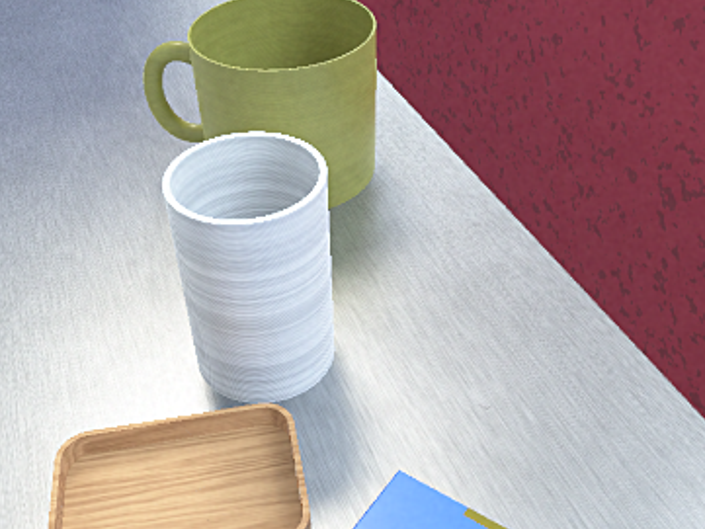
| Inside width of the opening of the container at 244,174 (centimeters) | 5.3 |
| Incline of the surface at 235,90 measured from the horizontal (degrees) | 89 |
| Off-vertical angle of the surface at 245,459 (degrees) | 90 |
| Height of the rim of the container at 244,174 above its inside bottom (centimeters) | 8.0 |
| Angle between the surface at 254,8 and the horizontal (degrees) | 90 |
